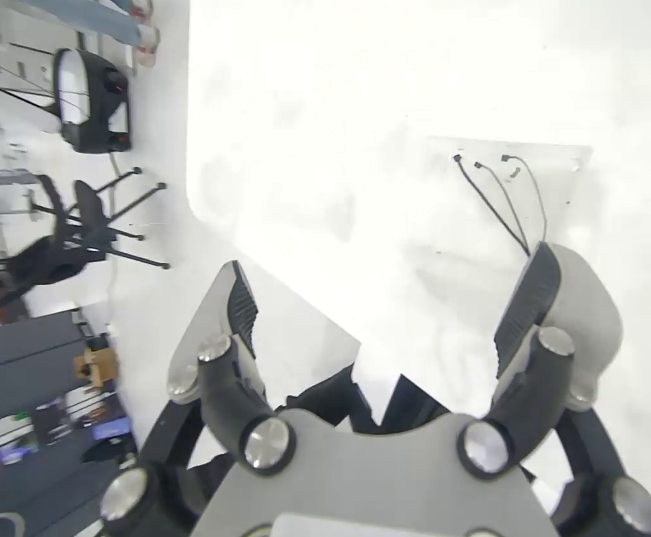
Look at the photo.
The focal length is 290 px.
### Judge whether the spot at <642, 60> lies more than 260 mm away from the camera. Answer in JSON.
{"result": false}

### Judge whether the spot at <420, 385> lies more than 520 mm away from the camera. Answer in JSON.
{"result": false}

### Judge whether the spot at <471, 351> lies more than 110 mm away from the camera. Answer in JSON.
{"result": true}

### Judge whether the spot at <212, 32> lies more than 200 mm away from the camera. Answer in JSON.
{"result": true}

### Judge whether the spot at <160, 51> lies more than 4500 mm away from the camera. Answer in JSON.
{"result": false}

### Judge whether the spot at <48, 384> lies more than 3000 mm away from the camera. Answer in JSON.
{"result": true}

